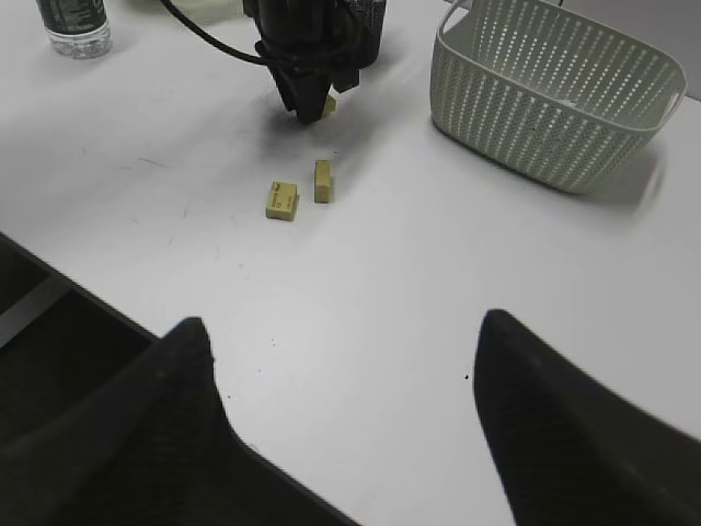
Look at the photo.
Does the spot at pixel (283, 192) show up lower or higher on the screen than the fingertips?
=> Higher
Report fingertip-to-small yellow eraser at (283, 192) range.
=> Approximately 32.6 cm
